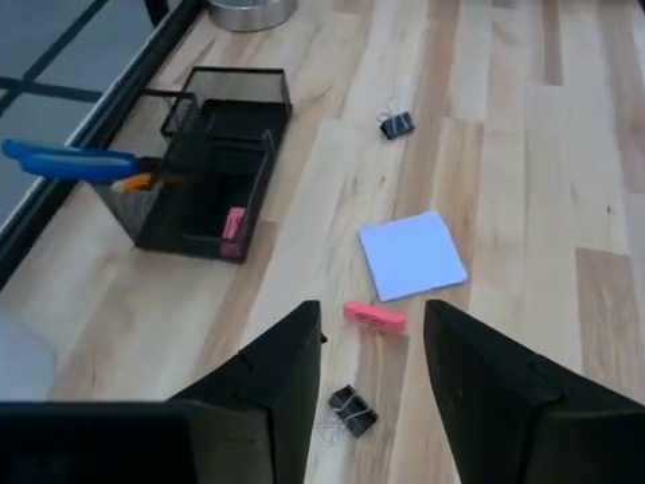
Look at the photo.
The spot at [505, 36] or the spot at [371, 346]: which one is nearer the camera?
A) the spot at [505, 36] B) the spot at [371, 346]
B
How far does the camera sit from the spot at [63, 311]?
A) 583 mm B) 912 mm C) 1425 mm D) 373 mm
D
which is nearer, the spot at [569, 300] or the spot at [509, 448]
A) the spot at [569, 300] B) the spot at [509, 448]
B
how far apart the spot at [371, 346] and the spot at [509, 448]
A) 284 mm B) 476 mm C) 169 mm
A
